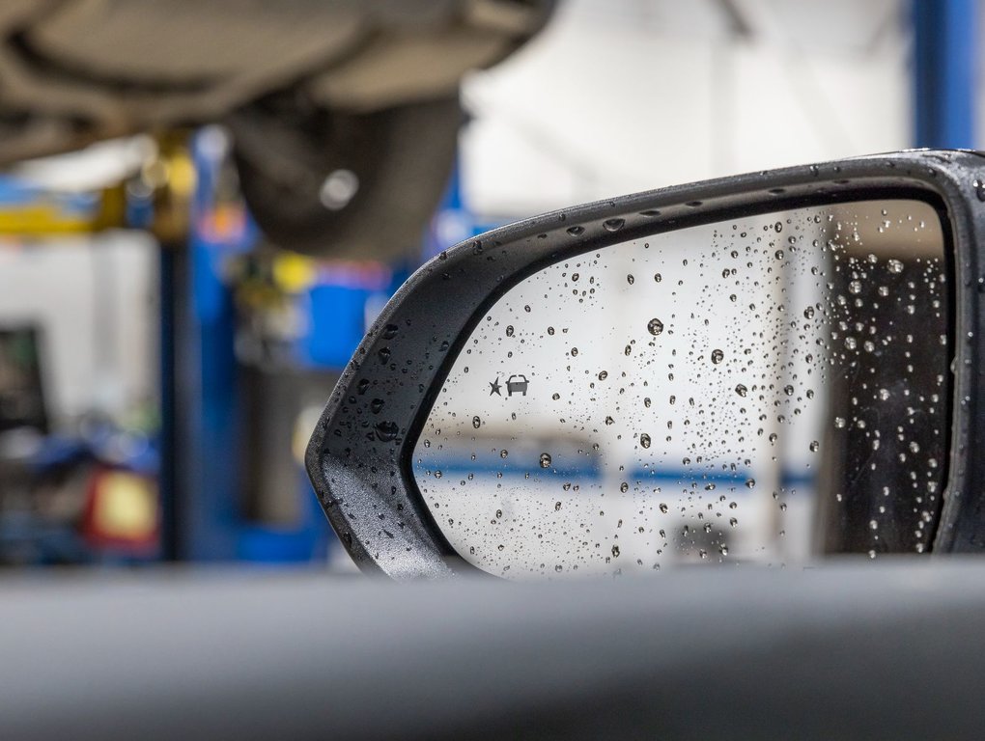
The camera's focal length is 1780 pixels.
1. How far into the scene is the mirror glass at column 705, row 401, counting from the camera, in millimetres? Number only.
546
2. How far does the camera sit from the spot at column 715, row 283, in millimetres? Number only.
550
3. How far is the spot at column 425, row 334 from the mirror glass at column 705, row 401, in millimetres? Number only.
89
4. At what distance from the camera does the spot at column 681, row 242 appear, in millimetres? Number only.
556
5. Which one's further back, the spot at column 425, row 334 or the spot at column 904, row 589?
spot at column 425, row 334
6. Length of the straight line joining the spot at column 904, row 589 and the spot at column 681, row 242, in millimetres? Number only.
154
